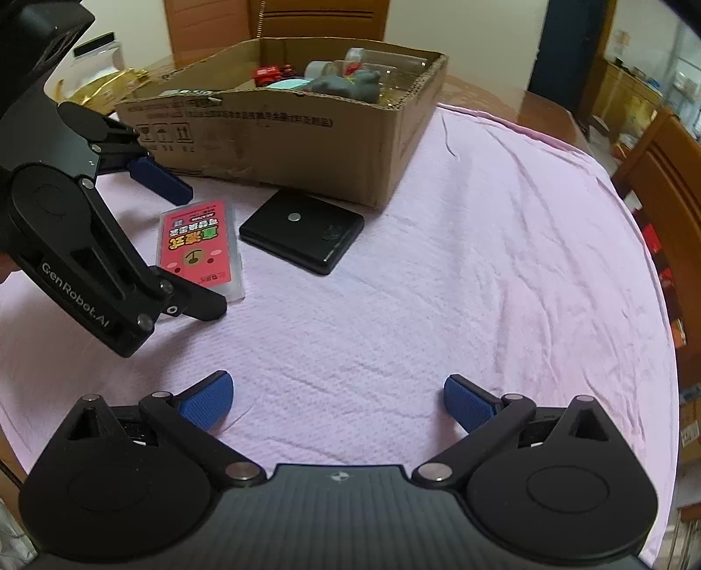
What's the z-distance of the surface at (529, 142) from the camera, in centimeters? The camera is 29.8 cm from the surface at (529, 142).
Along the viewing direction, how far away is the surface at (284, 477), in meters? Close to 0.055 m.
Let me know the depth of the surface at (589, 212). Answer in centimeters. Roughly 23.0 cm from the viewpoint.
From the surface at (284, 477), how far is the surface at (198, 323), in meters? Somewhere around 0.133 m.
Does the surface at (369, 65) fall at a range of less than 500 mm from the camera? yes
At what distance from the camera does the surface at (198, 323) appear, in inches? Looks like 6.6 in.
